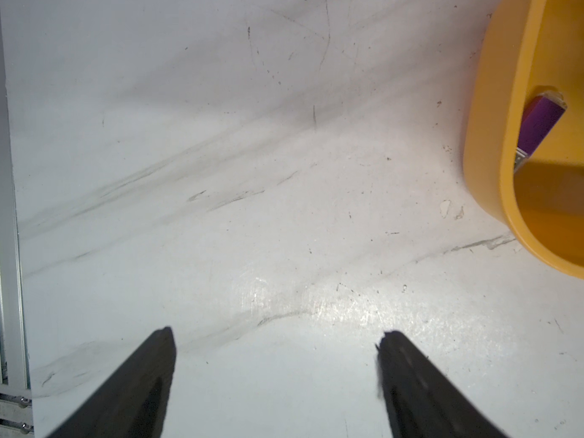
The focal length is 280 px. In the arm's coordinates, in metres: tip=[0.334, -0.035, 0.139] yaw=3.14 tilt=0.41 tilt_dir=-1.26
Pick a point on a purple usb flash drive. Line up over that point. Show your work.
Purple usb flash drive: at (544, 111)
Going straight down, the gripper lands at: (303, 243)
Error right in the picture ≈ 0.149 m
Error up in the picture ≈ 0.085 m
Picture right, in the arm's axes = (cos(yaw), sin(yaw)) = (cos(3.14), sin(3.14)) = (-1.000, 0.002)
Picture up, in the arm's axes = (-sin(yaw), cos(yaw)) = (-0.002, -1.000)
Move = error right × picture right + error up × picture up = 0.149 × (-1.000, 0.002) + 0.085 × (-0.002, -1.000) = (-0.149, -0.085) m
New position = tip + move = (0.334, -0.035) + (-0.149, -0.085) = (0.185, -0.120) m
Length of the move = √((-0.149)² + (-0.085)²) = 0.172 m
Lined up before the move (within 0.02 m)? 0.172 ≥ 0.02, so no
